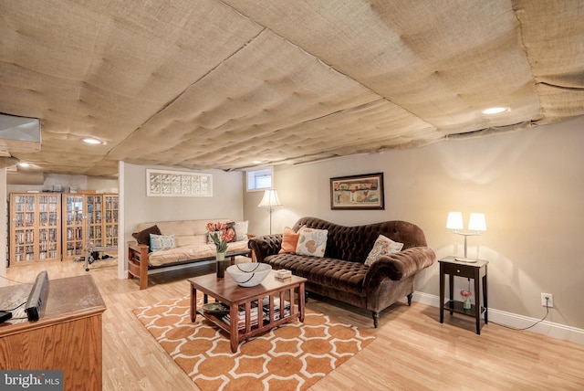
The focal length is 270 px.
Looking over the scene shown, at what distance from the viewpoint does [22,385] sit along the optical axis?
1.20 meters

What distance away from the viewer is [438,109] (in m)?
2.21

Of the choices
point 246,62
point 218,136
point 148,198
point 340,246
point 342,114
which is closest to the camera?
point 246,62

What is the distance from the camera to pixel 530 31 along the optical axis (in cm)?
121

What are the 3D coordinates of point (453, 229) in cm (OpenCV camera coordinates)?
(175, 37, 294)

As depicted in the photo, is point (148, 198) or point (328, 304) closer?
point (328, 304)

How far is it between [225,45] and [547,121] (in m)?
2.93

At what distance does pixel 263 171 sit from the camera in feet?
19.6

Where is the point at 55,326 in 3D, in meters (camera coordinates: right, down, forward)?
(-1.12, 0.62, 1.28)

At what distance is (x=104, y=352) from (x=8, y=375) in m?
1.33

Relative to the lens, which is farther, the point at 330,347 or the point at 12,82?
the point at 330,347

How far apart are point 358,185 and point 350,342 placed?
7.40 ft

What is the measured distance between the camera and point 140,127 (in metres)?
2.65

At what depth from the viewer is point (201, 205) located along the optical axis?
5.77 m

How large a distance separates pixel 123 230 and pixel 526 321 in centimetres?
566

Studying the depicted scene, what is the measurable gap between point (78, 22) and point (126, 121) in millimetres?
1460

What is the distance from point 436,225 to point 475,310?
1030 millimetres

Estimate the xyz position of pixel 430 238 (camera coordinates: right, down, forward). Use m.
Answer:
(1.73, 0.54, 3.38)

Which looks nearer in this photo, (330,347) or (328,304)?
(330,347)

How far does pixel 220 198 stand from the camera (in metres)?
6.07

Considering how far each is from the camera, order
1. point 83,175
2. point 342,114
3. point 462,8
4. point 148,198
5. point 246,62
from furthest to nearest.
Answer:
point 83,175 > point 148,198 > point 342,114 > point 246,62 > point 462,8

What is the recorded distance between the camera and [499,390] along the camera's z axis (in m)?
1.83

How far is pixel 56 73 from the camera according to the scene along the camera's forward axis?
5.08 ft
